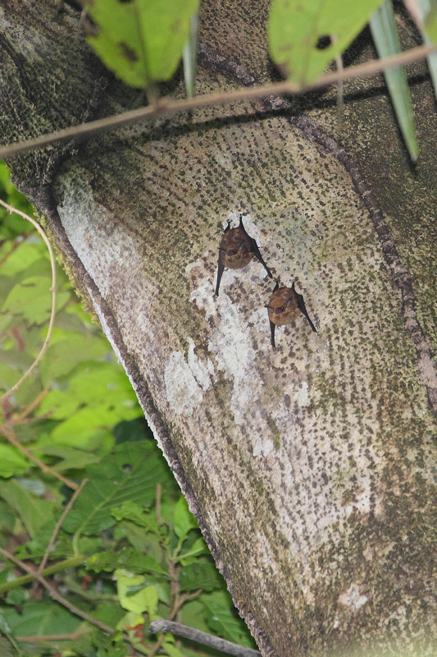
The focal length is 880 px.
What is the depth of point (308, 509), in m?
0.56
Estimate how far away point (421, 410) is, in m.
0.56
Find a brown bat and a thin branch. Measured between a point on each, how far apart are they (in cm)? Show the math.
Brown bat: pixel (237, 250), depth ~ 58.5 cm
Thin branch: pixel (59, 526), depth ~ 98.7 cm
Gap in the image plane ~ 33.3 cm
Depth gap = 98.7 - 58.5 = 40.2 cm
Total distance = sqrt(gap in the image plane**2 + depth gap**2) = sqrt(33.3**2 + 40.2**2) = 52.2 cm
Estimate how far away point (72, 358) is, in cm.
102.0
